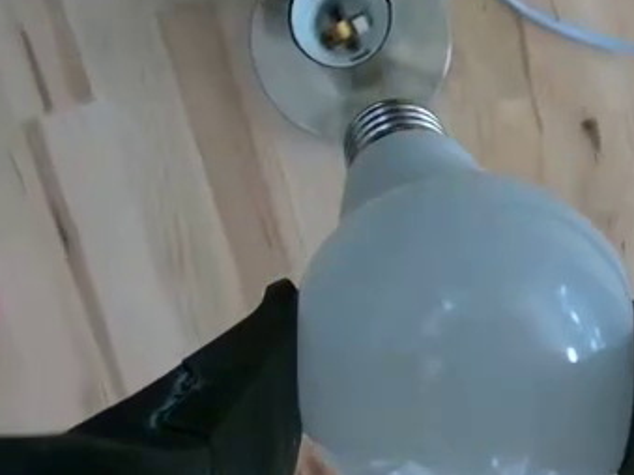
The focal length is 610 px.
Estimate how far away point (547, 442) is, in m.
0.08
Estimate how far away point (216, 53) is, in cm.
31.1
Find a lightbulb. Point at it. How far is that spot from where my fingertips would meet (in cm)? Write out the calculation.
Where the fingertips would meet: at (452, 312), depth ≈ 10.9 cm
Lightbulb: at (466, 315), depth ≈ 8.3 cm
Forward = object depth - fingertip depth = 8.3 - 10.9 = -2.6 cm
Right of the fingertips ≈ 0.0 cm
Down from the fingertips ≈ -0.4 cm
Straight-line distance = sqrt(forward^2 + right^2 + down^2) = sqrt((-2.6)^2 + 0.0^2 + (-0.4)^2) = 2.6 cm
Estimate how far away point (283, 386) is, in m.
0.08
